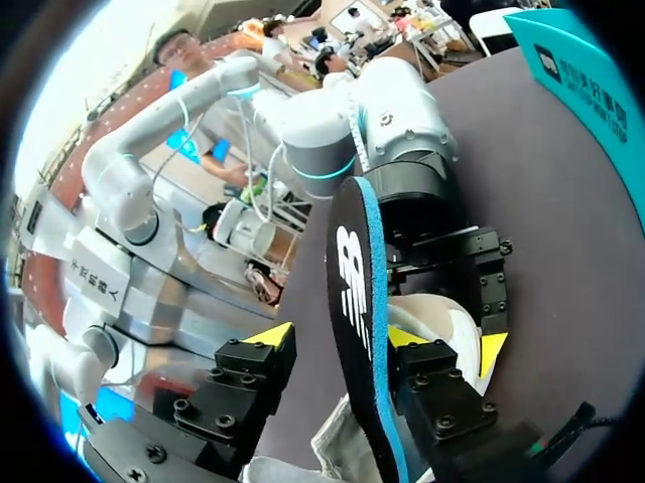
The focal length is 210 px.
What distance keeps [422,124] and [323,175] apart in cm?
15.9

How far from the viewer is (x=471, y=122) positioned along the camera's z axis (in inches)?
10.46

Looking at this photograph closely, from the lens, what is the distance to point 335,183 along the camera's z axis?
11.94 inches

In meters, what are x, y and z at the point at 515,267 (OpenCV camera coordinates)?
(0.171, 0.019, 0.150)

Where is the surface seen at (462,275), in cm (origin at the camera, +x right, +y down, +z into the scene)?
(13.1, 2.9, 19.4)

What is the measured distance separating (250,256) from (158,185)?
155.2cm

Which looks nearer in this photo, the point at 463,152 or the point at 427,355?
the point at 427,355

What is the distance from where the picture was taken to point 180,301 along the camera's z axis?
1.692 ft

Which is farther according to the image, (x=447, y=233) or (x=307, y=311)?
(x=307, y=311)

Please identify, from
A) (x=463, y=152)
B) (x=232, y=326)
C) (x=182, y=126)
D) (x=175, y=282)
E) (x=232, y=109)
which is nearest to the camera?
(x=463, y=152)

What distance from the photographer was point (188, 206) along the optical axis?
2.073 metres

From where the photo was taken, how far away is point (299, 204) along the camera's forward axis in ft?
6.962

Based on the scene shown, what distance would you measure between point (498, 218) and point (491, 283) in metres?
0.110

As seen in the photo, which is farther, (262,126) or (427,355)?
(262,126)

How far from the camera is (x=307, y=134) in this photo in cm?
22.1

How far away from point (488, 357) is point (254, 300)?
0.843 m

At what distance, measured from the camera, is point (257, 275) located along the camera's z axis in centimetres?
213.7

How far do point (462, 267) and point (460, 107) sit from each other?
1.106 ft

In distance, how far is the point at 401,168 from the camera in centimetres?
12.3

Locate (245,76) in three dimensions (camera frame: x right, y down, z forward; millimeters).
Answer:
(-221, -414, 353)

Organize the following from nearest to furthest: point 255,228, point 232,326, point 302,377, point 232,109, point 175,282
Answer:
point 302,377, point 232,109, point 175,282, point 232,326, point 255,228

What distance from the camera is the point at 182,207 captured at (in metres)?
2.027

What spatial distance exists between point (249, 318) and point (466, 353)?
2.480 ft
